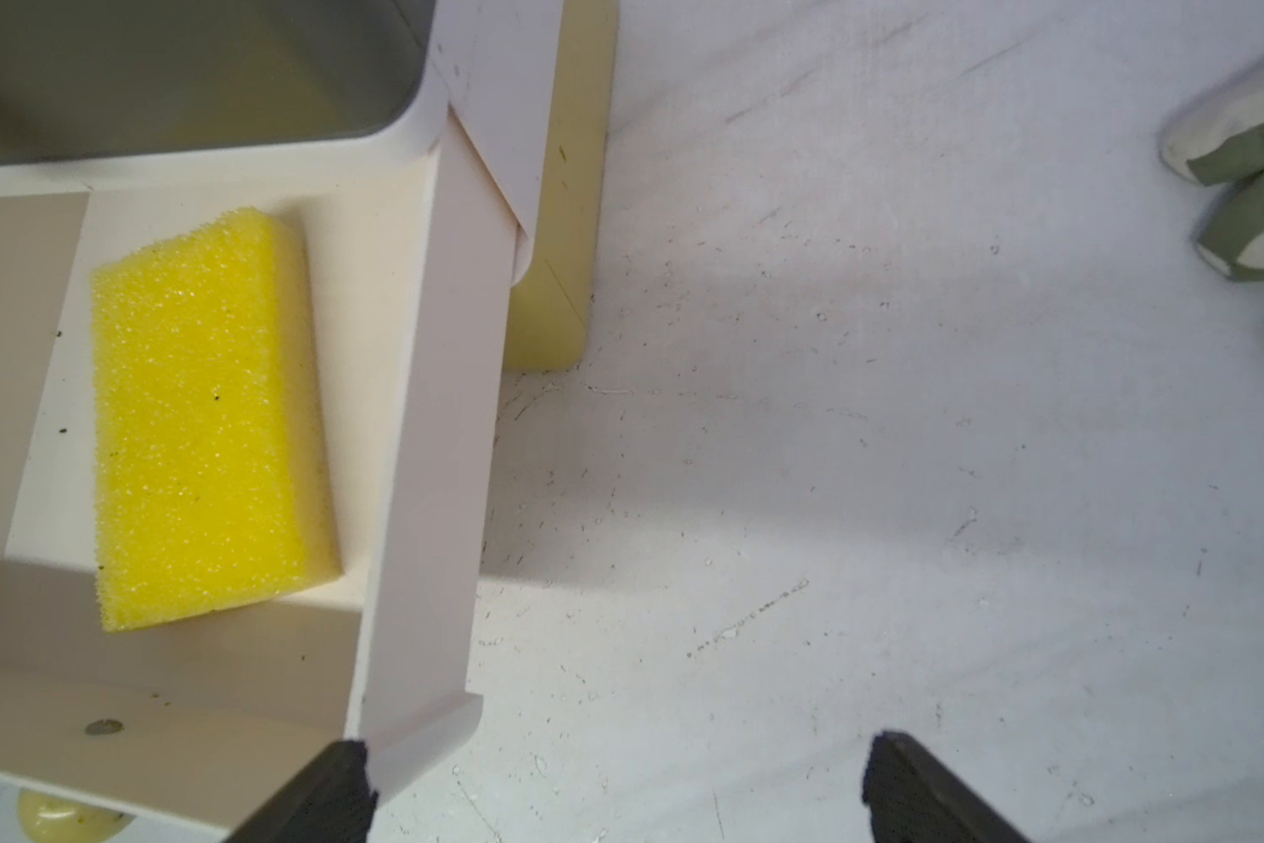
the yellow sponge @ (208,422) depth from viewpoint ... 17.7 cm.
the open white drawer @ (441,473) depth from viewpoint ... 14.6 cm.
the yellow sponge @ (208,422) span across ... 7.4 cm.
